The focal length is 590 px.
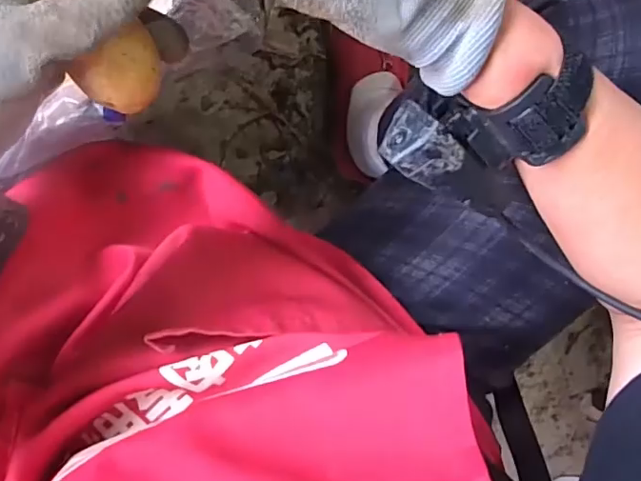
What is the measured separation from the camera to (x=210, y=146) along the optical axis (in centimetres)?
69.6

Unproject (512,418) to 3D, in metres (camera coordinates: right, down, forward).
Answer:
(0.163, 0.148, 0.456)

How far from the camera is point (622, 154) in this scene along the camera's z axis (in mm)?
245

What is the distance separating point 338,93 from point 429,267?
36.6 centimetres

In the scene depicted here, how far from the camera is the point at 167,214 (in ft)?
1.57

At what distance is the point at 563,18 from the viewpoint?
1.033 feet

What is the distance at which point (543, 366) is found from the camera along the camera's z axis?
97.7 cm

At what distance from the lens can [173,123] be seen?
0.67 metres

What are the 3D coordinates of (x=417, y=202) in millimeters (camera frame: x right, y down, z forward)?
(69, -26, 410)

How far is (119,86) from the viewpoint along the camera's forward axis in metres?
0.24

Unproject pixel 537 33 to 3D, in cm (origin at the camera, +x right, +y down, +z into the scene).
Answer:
(9.2, -8.3, 22.1)

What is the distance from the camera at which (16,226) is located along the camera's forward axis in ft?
0.95

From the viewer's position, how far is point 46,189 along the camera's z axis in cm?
40.5
